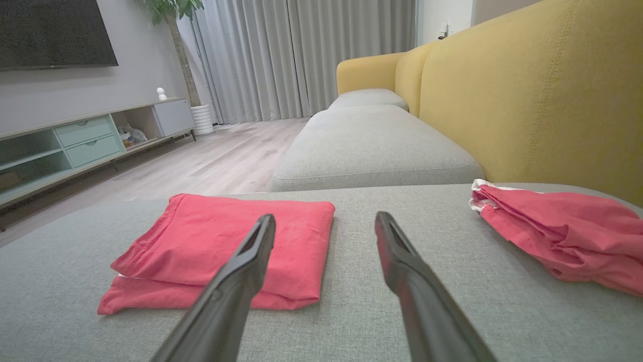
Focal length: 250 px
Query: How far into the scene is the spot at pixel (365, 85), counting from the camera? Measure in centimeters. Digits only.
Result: 256
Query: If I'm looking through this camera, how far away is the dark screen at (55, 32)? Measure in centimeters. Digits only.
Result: 168
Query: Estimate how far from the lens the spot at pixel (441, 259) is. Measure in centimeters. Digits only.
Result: 25
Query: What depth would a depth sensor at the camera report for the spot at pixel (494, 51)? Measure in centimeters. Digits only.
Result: 59
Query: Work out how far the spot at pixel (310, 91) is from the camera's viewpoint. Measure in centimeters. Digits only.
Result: 346
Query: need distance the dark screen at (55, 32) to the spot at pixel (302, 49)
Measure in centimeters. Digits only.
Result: 243
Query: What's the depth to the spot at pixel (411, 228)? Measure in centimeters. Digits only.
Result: 30
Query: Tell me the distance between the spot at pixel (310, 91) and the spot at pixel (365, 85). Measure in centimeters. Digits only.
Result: 114
